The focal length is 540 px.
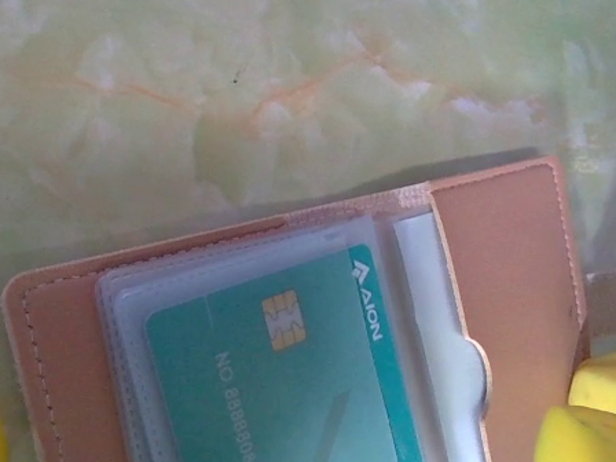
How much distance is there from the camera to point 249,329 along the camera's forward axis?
0.107 m

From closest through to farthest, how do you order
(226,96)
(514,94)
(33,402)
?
(33,402), (226,96), (514,94)

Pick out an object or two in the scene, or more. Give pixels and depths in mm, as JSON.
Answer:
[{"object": "teal credit card", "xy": [277, 422], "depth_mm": 109}, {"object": "holder", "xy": [502, 285], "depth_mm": 155}]

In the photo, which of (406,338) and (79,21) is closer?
(79,21)

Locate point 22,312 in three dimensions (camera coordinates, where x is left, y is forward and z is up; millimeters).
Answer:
(52, 94, -15)

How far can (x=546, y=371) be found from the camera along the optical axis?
164mm

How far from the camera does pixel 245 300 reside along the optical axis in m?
0.108

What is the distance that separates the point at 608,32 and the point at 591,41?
0.042 feet

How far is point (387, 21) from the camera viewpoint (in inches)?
5.89

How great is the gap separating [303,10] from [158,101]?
0.047m

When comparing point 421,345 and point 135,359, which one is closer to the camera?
point 135,359

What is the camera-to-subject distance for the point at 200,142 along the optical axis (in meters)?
0.117

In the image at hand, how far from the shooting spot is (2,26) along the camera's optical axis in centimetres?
9.7

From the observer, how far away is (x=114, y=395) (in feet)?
0.324

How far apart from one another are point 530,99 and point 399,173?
0.209ft

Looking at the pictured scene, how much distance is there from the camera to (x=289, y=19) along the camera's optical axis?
13.2 cm

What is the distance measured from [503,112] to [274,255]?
100 mm

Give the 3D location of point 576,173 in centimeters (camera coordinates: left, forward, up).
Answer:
(-9.1, 19.1, 1.9)
